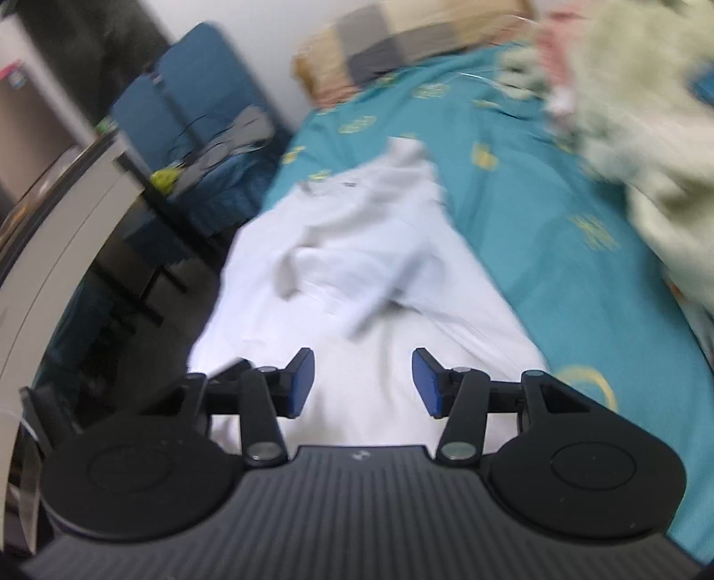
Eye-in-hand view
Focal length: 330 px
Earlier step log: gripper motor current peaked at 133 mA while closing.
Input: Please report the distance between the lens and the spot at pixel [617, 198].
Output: 314 millimetres
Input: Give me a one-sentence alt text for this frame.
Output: A black gripper with blue-padded fingers is over a crumpled white cloth on a teal bedspread.
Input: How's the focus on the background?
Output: Soft and blurry
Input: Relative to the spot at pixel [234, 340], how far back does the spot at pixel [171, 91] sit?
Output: 683 millimetres
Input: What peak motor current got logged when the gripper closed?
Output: The gripper motor current peaked at 133 mA.
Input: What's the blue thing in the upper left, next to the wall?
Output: A blue chair
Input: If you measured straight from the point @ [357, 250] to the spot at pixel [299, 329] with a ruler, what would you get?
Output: 115 millimetres
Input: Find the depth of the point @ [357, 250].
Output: 360 millimetres
